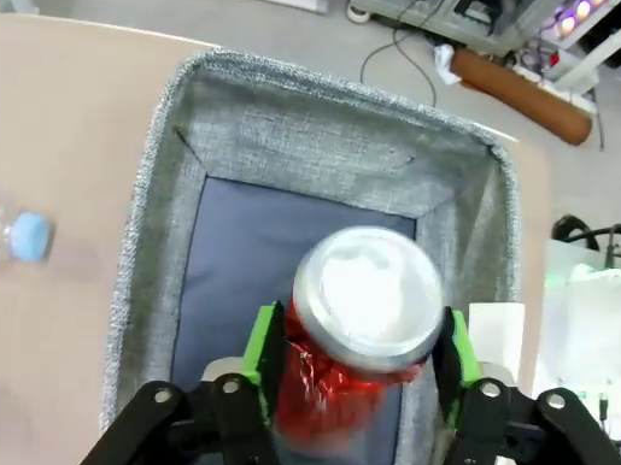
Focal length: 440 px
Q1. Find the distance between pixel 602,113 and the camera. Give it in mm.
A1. I'd say 1588 millimeters.

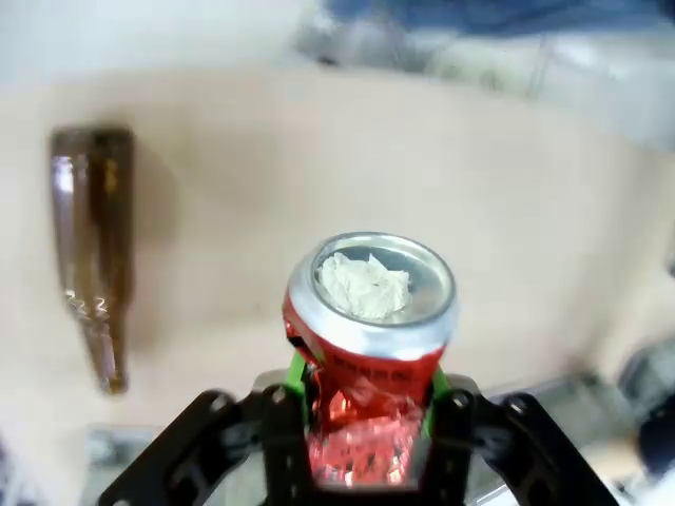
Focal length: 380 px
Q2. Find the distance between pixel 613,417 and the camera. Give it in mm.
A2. I'd say 338 millimeters.

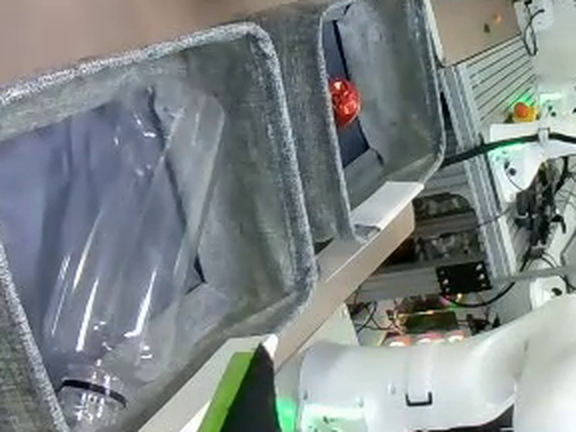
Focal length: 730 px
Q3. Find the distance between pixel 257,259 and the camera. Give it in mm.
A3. I'd say 596 millimeters.

